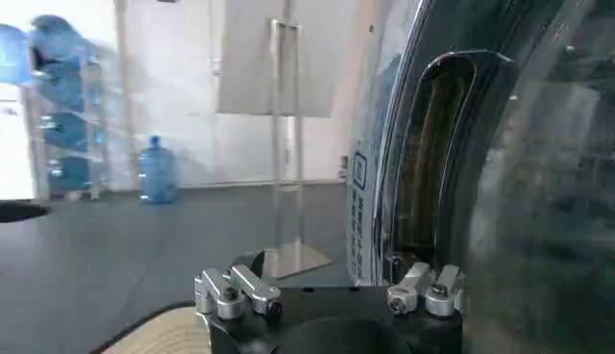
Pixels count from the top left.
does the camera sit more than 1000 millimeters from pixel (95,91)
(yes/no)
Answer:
yes
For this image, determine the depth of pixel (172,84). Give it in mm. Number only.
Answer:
2542
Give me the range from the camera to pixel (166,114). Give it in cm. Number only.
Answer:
254.7
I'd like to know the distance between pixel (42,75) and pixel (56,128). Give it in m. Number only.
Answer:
0.344
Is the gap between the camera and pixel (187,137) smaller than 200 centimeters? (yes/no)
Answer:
no
